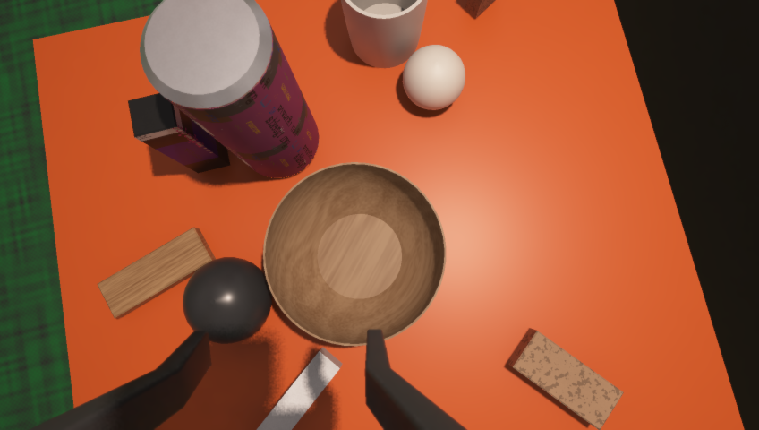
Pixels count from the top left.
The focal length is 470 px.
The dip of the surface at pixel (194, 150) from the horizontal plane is 90°.
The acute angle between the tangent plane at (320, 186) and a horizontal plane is 71°.
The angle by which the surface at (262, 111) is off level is 90°.
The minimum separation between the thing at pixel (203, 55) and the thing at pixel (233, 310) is 0.055 m.
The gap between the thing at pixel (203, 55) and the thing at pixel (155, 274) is 0.052 m.
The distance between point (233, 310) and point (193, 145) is 0.095 m.
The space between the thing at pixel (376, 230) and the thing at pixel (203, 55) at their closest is 0.018 m.
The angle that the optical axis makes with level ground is 82°.
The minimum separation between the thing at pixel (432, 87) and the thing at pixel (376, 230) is 0.055 m.
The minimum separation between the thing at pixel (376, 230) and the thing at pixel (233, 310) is 0.008 m.
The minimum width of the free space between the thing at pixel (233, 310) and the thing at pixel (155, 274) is 0.008 m.
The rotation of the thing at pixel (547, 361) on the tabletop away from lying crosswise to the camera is 36°.
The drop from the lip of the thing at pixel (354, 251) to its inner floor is 0.046 m.
